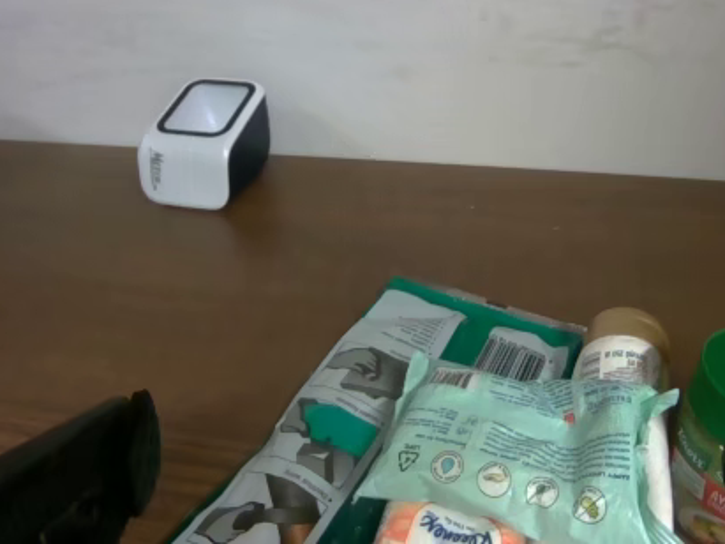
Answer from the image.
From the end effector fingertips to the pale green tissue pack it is 15 cm.
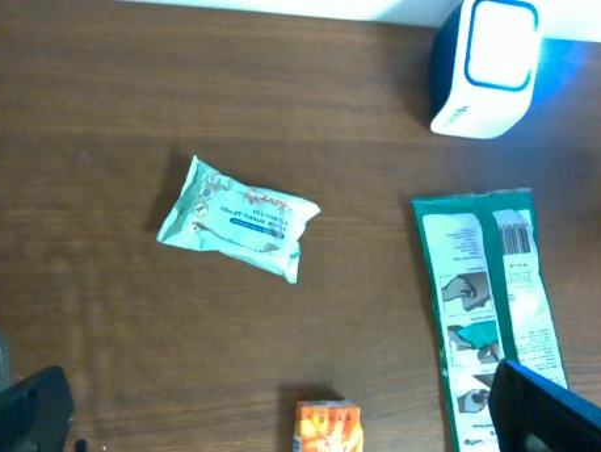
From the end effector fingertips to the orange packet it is 30 cm.
